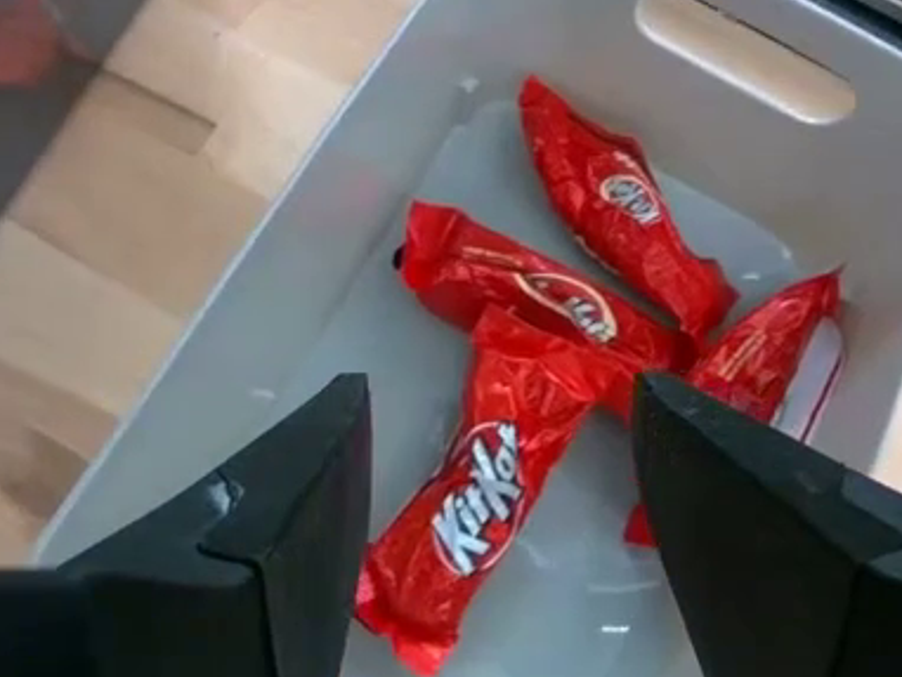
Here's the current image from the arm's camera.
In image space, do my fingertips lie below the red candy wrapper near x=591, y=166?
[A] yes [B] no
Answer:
[A] yes
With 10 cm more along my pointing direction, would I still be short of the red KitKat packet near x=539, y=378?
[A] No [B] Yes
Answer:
[A] No
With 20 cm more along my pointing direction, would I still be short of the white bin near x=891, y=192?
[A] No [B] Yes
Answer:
[A] No
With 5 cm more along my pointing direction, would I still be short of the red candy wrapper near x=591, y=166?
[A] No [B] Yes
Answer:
[B] Yes
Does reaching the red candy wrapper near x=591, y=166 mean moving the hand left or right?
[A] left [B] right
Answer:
[B] right
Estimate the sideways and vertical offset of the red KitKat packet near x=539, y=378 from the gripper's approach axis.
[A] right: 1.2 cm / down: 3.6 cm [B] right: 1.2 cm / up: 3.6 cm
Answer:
[A] right: 1.2 cm / down: 3.6 cm
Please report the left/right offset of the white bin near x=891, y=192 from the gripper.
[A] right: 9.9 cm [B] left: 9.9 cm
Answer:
[A] right: 9.9 cm
